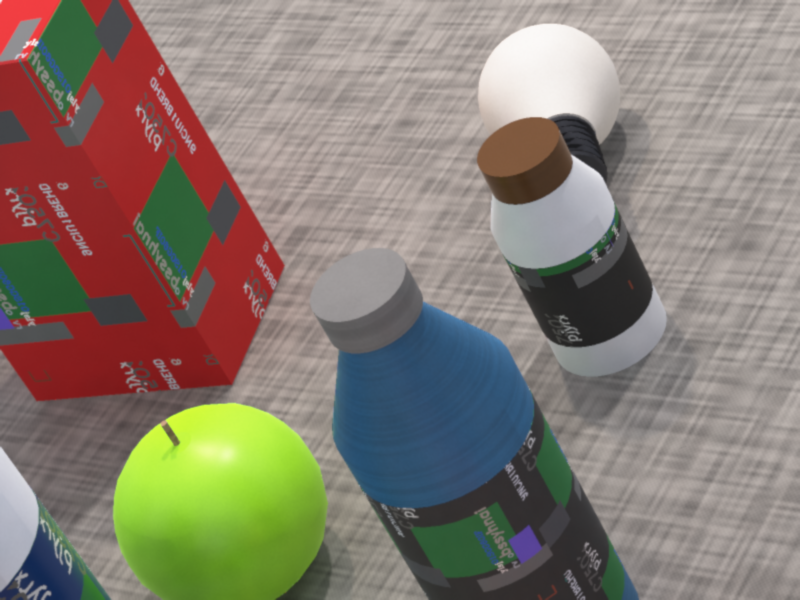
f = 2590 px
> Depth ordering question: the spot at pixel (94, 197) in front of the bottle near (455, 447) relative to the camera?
no
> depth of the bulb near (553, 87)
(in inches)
38.5 inches
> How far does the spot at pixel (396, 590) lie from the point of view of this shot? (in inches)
34.7 inches
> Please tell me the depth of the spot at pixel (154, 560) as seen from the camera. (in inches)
34.2 inches
